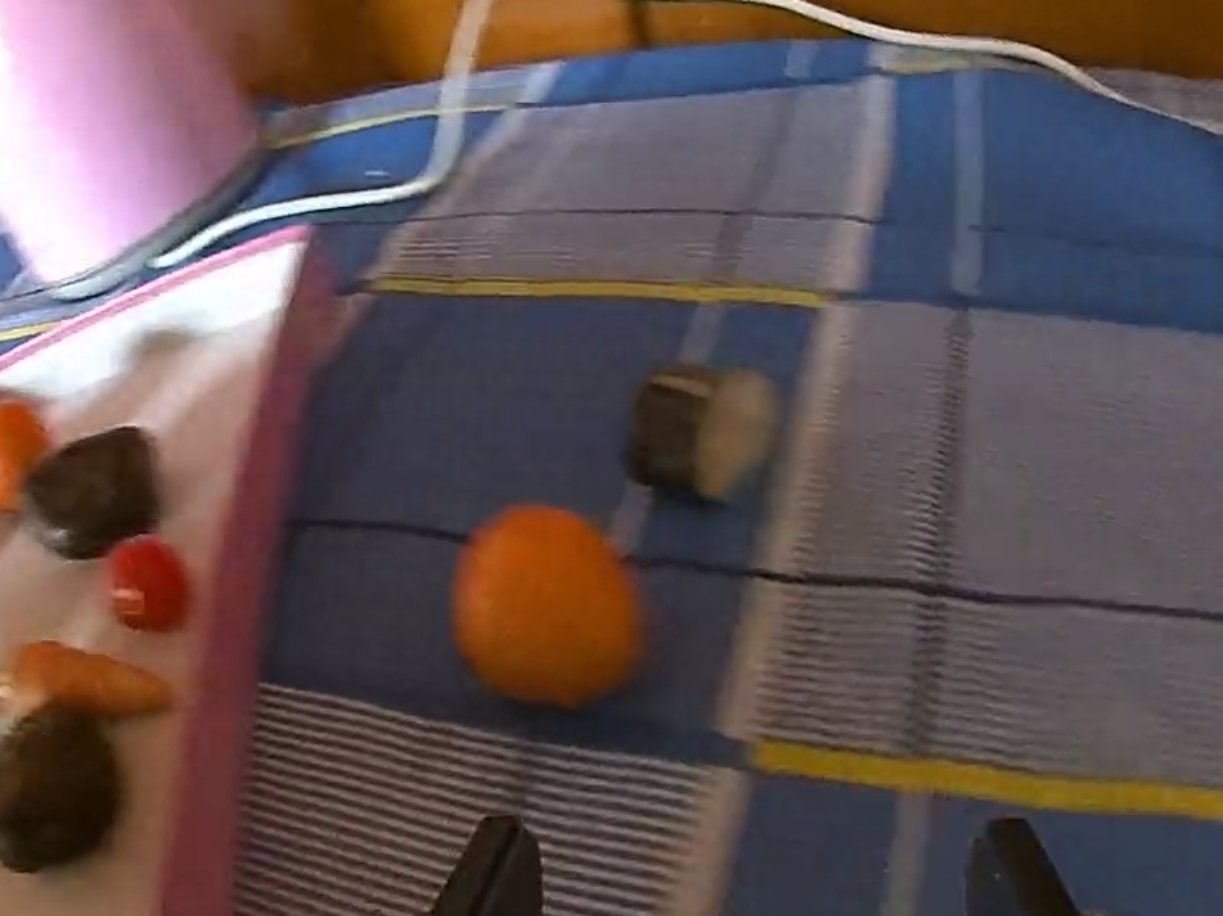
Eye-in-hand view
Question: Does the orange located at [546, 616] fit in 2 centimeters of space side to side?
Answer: no

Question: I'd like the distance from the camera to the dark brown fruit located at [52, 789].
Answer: 16.1 centimeters

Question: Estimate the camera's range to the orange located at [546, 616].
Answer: 17.3 centimeters

